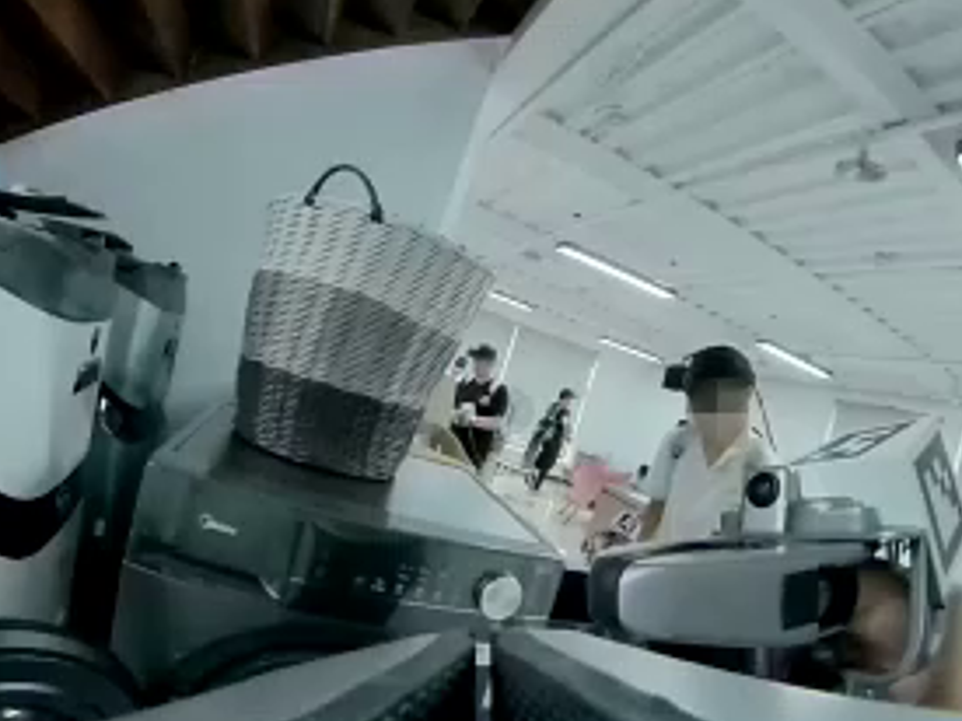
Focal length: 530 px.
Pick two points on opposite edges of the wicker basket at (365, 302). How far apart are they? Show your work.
Physical span ≈ 33.5 cm
Edge pixels: (257, 282), (438, 373)
Apparent span = √((438 − 257)² + (373 − 282)²) = 203 px
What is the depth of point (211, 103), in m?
1.67
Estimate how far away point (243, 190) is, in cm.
175.4
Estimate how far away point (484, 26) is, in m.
1.93
